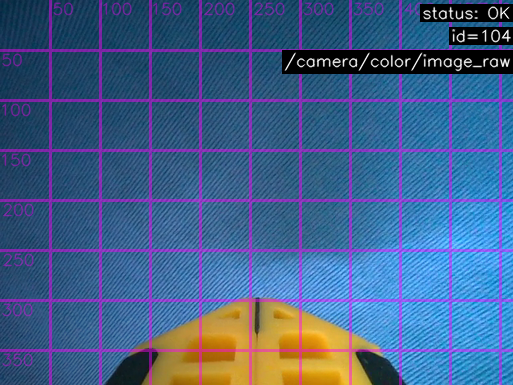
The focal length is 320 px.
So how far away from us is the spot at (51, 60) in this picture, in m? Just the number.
0.109

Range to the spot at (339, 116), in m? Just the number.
0.100

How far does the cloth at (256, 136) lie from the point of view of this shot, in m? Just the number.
0.105

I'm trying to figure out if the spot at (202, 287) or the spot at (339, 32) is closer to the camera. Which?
spot at (339, 32)

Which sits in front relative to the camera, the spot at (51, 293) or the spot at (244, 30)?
spot at (244, 30)

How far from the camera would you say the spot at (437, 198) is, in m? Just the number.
0.101

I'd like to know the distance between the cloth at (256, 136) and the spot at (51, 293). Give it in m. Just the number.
0.112

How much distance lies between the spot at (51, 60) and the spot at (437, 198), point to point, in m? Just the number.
0.140

